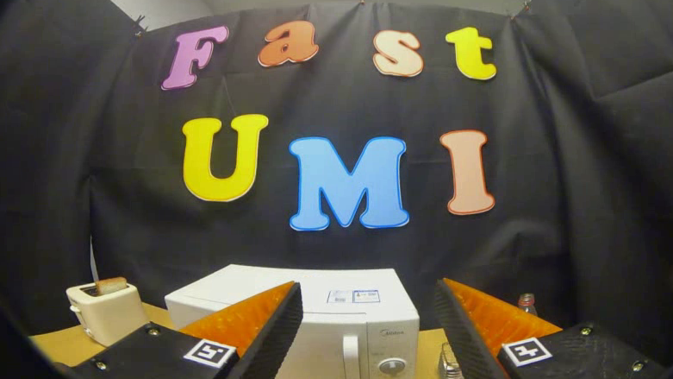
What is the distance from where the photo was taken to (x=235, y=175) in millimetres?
831

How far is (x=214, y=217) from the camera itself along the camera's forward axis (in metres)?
0.812

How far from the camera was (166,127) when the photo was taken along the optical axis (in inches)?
33.60

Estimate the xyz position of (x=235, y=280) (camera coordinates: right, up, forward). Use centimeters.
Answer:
(-20.0, -20.2, 50.2)

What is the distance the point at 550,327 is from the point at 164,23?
240.5cm

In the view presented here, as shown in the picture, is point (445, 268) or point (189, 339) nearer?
point (189, 339)

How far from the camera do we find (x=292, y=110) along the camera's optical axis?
85.0 cm

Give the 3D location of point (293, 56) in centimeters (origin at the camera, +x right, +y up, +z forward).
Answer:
(-16.4, 52.3, 87.7)

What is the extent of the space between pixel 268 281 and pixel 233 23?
1098 millimetres

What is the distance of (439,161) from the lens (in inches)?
31.29

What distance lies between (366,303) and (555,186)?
0.694 meters

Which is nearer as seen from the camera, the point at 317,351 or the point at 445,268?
the point at 317,351

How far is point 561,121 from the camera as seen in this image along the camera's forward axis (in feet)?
2.041

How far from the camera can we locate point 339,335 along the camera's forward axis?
329mm

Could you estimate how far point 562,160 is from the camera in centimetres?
62.8

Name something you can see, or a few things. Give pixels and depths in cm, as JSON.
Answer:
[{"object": "dial", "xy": [393, 367], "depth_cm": 31.8}, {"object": "microwave", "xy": [331, 347], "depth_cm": 33.0}]

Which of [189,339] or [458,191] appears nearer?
[189,339]

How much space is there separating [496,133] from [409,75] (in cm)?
36.2
